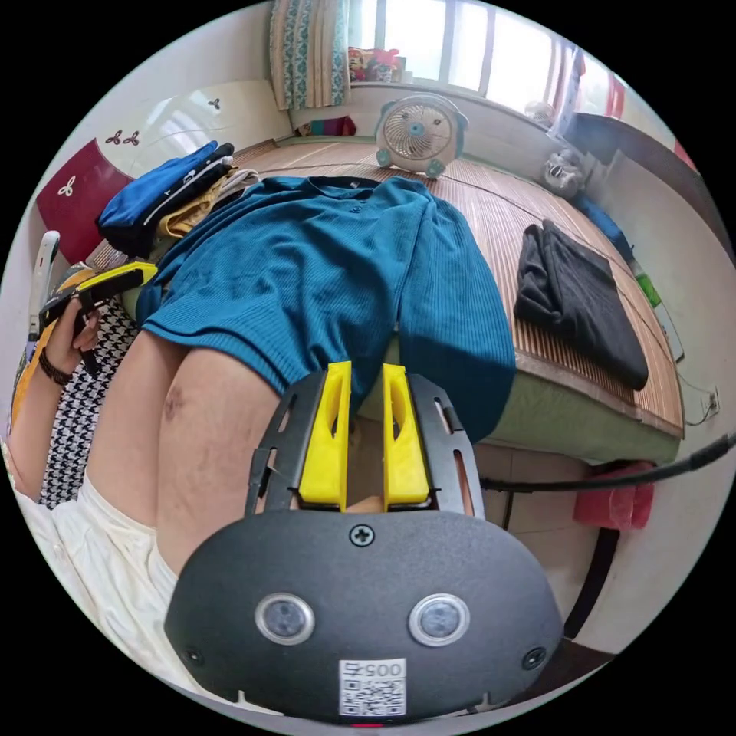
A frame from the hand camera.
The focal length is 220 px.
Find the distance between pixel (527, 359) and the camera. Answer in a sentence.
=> It's 8.7 inches away.
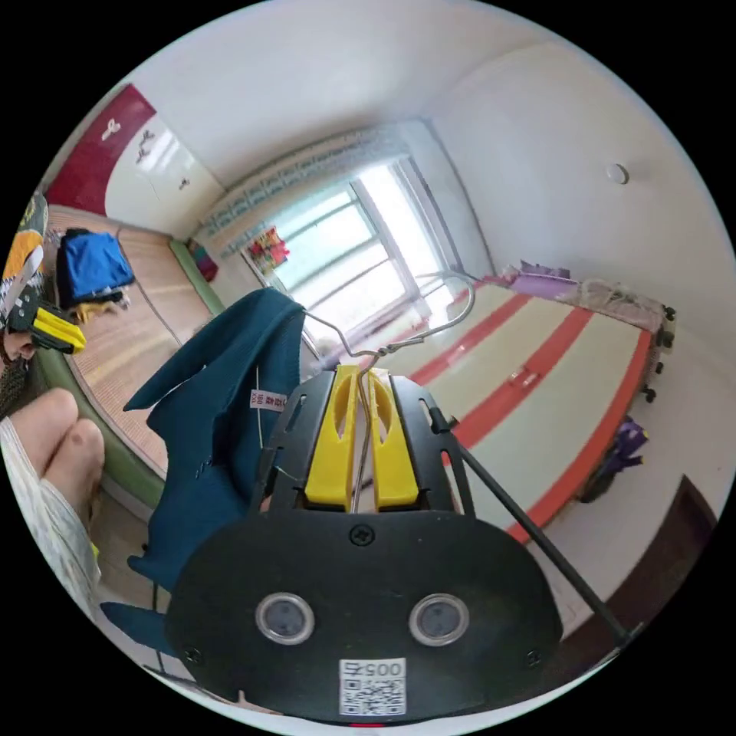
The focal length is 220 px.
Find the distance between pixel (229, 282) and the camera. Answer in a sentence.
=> It's 62.0 inches away.
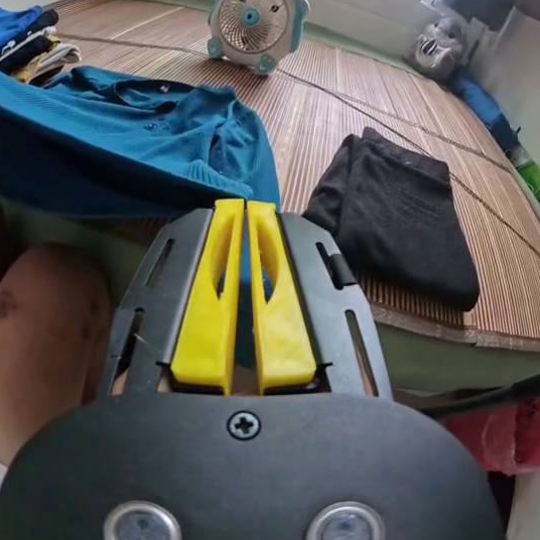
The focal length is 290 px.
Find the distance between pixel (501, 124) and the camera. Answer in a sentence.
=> It's 32.9 inches away.
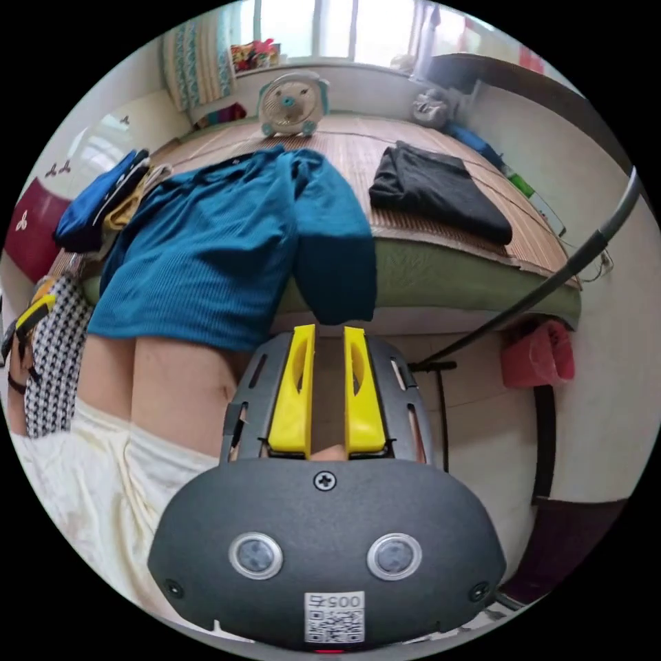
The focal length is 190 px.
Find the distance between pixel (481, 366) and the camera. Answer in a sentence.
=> It's 26.5 inches away.
